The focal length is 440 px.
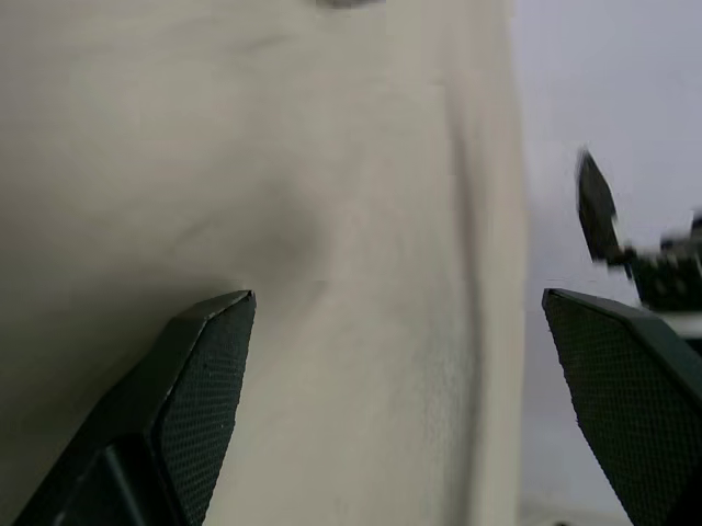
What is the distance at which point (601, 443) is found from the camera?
7.8 centimetres

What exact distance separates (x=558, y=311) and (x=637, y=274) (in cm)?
19.3

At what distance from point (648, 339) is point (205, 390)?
2.83 inches

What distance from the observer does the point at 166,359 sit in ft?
0.213

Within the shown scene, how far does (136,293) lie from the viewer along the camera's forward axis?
82mm

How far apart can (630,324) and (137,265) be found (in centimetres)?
8.9

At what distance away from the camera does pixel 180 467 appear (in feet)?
0.202

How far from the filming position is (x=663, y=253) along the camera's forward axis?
23.5 centimetres

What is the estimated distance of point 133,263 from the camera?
8.1 cm

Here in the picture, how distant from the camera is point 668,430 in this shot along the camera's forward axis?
6.1 cm

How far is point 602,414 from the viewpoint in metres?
0.078

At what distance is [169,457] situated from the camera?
0.192ft

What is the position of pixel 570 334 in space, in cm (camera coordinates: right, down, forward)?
(4.7, 1.5, 9.2)

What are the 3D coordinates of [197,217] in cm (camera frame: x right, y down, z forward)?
(-3.3, -1.0, 9.2)

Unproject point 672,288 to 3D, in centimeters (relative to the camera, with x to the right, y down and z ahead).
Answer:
(17.6, 1.4, 23.5)

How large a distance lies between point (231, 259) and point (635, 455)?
85 millimetres
